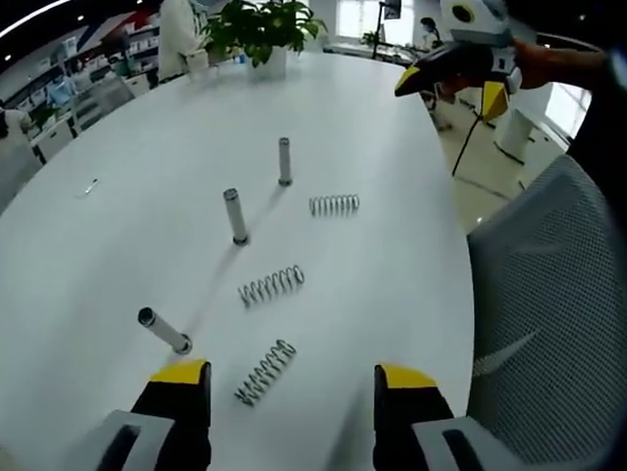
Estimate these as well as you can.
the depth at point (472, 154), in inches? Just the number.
89.0
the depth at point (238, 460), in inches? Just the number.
3.9
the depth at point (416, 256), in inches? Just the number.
8.8
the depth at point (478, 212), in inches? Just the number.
61.8
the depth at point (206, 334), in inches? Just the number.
6.3
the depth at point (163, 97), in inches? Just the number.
25.9
